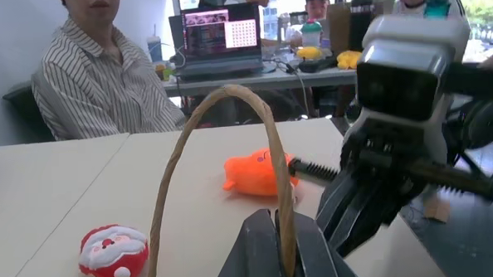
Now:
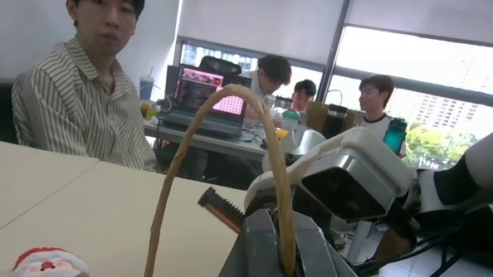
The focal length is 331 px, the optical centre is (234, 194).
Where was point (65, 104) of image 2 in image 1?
[82, 90]
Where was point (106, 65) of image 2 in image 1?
[106, 36]
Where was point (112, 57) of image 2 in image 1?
[110, 26]
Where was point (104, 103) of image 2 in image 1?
[119, 76]
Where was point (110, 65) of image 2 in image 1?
[111, 36]
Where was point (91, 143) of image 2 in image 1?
[120, 120]
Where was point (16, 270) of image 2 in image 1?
[82, 253]
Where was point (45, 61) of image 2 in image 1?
[50, 53]
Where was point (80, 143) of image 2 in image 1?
[109, 123]
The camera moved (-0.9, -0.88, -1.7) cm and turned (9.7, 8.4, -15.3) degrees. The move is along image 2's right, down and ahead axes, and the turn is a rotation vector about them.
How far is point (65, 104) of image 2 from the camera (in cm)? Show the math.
Same point in image 1: (82, 90)
Lens distortion: small
Without the rotation = (82, 90) rotated by (-9.7, -8.4, 15.3) degrees = (56, 100)
Shift in x = 56 − 65 = -9 px, too small to triangulate
Depth by eye ≈ 82.8 cm
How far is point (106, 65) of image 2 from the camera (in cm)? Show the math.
Same point in image 1: (106, 36)
Lens distortion: small
Without the rotation = (106, 36) rotated by (-9.7, -8.4, 15.3) degrees = (99, 59)
Shift in x = 99 − 106 = -7 px, too small to triangulate
Depth by eye ≈ 89.6 cm
